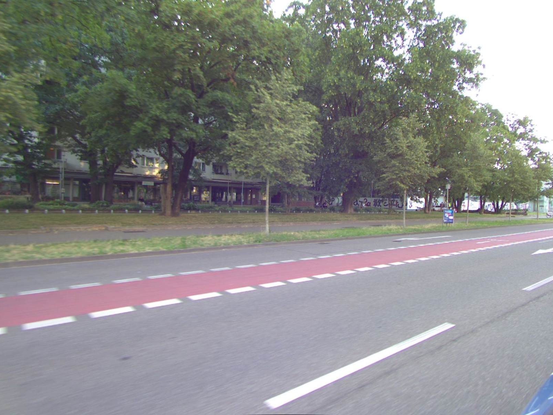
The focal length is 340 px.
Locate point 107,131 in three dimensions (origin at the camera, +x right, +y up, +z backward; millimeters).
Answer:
(-10130, 4413, -20908)

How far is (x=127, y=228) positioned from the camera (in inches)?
598

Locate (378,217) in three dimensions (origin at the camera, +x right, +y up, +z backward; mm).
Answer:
(8061, -775, -26879)

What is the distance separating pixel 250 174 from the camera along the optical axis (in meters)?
15.8

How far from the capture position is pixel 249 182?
2437 inches

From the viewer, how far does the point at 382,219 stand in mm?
26557

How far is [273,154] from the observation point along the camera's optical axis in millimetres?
14132

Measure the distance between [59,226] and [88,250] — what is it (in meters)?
6.10

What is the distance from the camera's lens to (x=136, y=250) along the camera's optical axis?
10107 millimetres

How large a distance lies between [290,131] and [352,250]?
5248 millimetres

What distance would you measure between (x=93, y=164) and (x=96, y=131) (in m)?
21.9

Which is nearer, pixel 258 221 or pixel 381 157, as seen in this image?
pixel 258 221

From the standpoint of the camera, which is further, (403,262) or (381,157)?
(381,157)

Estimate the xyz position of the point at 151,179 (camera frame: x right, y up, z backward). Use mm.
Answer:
(-17984, 3858, -49885)

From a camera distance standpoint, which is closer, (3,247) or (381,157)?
(3,247)

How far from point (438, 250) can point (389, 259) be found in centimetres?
290

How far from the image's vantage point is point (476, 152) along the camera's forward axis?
25.6 meters

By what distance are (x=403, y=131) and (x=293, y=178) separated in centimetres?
1096

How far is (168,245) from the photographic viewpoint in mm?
10864

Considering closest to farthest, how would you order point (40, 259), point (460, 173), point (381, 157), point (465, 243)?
point (40, 259) < point (465, 243) < point (381, 157) < point (460, 173)

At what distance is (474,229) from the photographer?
22.4 metres

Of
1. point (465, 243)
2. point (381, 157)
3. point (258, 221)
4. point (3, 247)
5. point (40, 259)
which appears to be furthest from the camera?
point (381, 157)

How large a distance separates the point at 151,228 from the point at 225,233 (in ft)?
11.5
